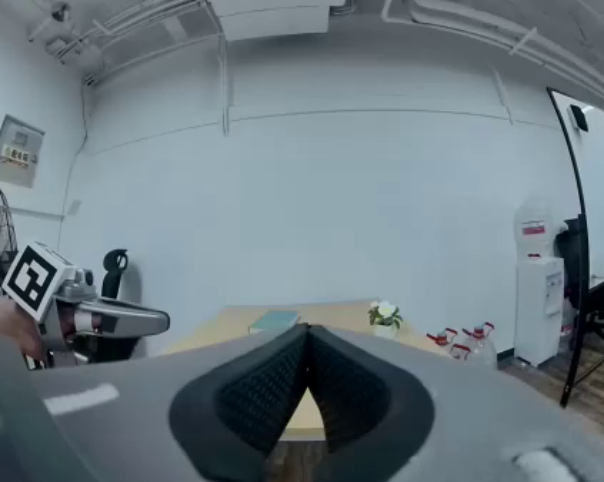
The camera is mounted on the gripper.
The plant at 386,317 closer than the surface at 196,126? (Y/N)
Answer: Y
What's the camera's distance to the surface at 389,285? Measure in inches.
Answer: It's 53.8 in away.
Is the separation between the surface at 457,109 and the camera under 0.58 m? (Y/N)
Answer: N
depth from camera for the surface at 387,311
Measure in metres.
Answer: The depth is 0.714 m.
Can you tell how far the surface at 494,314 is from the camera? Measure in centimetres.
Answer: Close to 130.8 cm.
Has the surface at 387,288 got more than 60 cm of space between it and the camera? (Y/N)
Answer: Y
